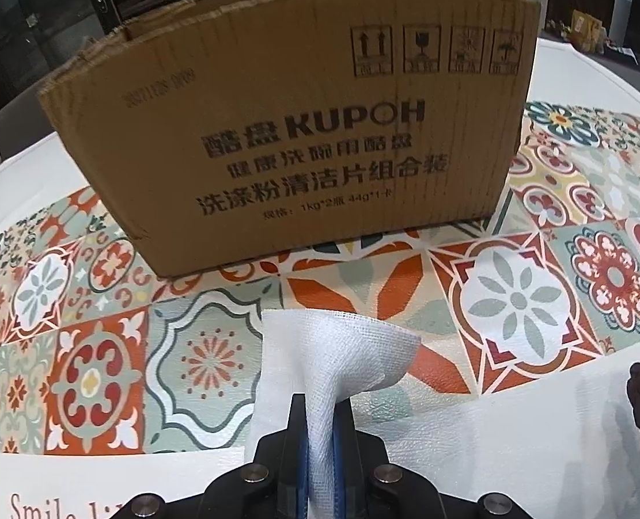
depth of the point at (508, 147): 175 millimeters
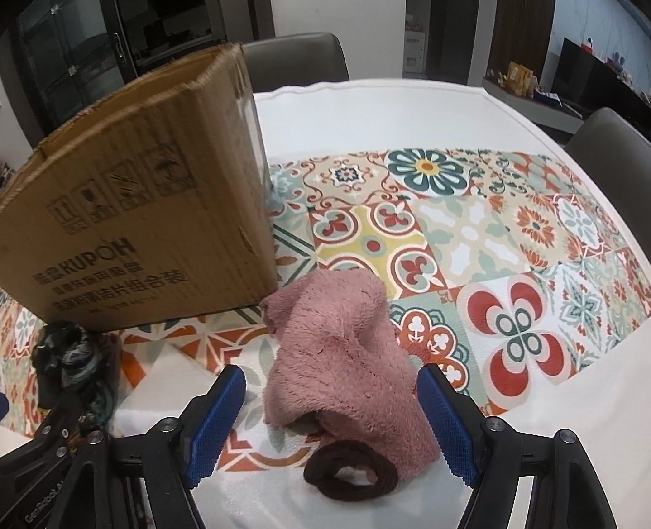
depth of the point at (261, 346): 180 millimeters
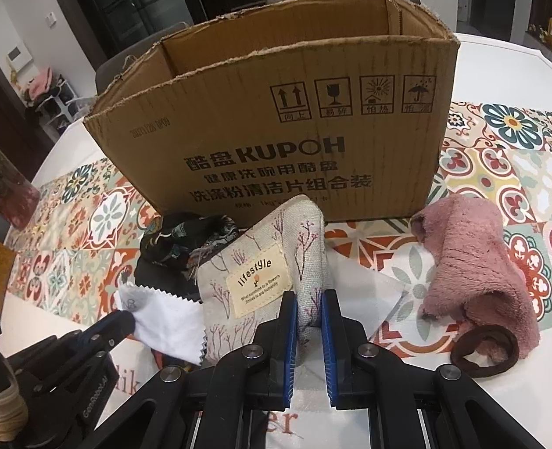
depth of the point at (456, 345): 138 millimeters
